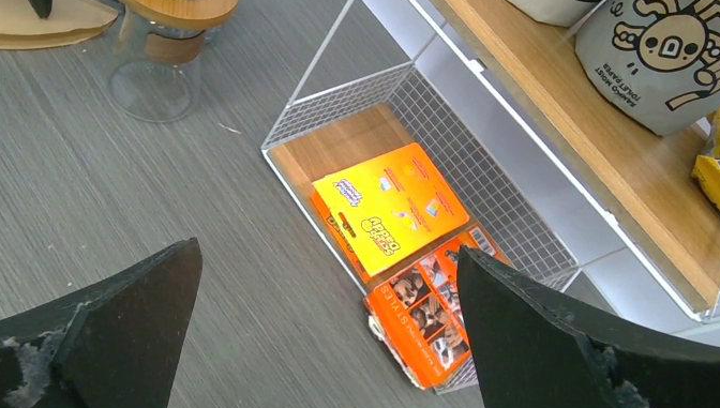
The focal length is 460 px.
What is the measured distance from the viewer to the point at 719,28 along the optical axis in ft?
0.906

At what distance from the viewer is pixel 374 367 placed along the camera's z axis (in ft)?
1.415

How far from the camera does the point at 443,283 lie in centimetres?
46.8

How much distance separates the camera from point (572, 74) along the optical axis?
33.2cm

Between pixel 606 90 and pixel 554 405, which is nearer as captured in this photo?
pixel 554 405

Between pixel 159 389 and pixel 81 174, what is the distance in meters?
0.338

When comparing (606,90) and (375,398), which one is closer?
(606,90)

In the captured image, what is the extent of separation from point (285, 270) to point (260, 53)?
27.6 cm

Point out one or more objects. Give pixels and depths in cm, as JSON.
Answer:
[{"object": "mug", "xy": [676, 33], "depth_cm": 29.0}]

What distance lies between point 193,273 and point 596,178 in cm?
23.8

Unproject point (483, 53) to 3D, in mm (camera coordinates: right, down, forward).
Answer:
(78, -96, 296)

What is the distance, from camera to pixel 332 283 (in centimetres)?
45.1

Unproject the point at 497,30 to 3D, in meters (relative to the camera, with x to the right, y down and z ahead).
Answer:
(0.092, -0.116, 0.313)

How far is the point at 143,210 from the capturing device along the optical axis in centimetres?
39.6

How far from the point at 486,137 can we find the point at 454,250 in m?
0.249

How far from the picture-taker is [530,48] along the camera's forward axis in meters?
0.321

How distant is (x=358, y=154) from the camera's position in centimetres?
53.0

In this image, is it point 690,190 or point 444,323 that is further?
point 444,323
